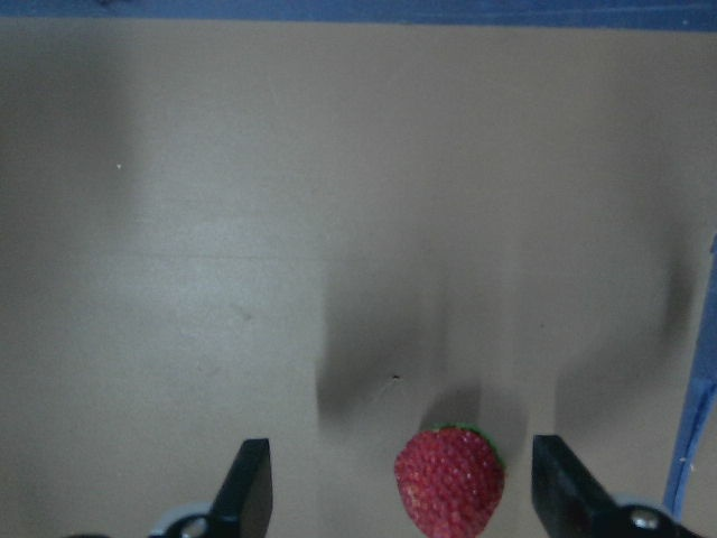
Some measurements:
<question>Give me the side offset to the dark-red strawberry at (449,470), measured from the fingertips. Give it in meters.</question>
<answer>The left/right gap between the gripper fingers and the dark-red strawberry at (449,470) measures 0.013 meters to the right.</answer>
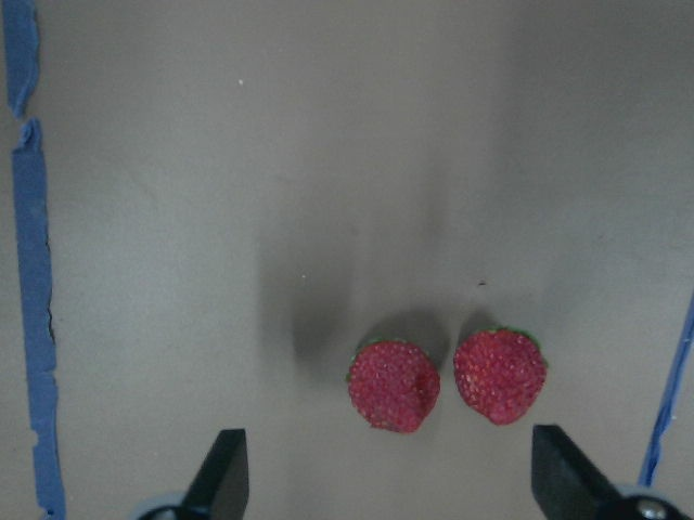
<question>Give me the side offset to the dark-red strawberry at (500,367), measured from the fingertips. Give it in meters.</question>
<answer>The left/right gap between the gripper fingers and the dark-red strawberry at (500,367) measures 0.038 meters to the right.</answer>
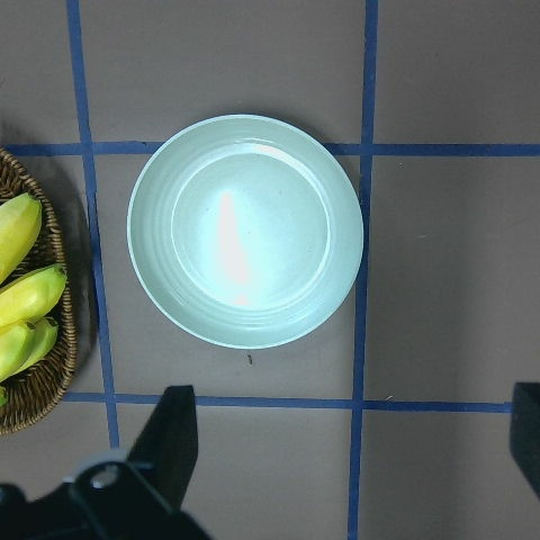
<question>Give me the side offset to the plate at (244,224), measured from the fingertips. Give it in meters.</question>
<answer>The left/right gap between the gripper fingers and the plate at (244,224) measures 0.079 meters to the left.</answer>
